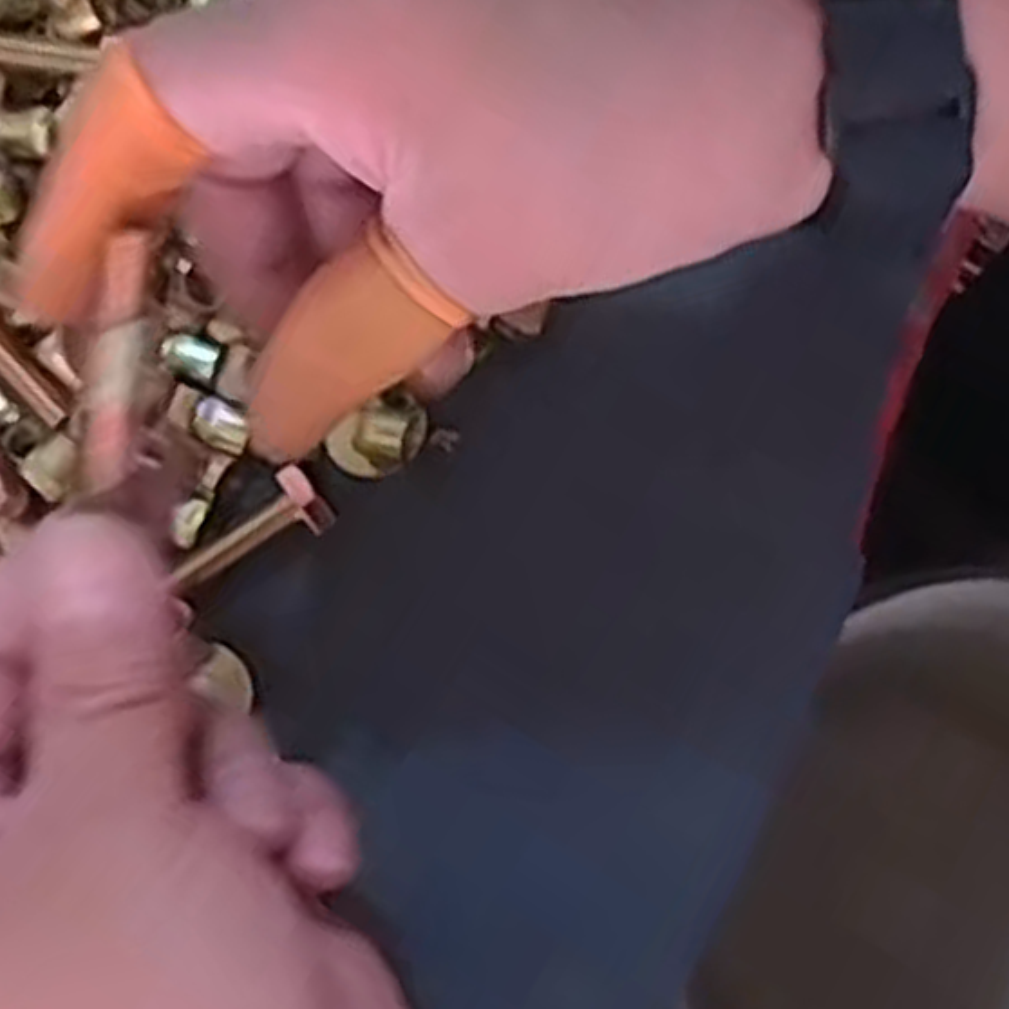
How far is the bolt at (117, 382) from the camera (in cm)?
22.9
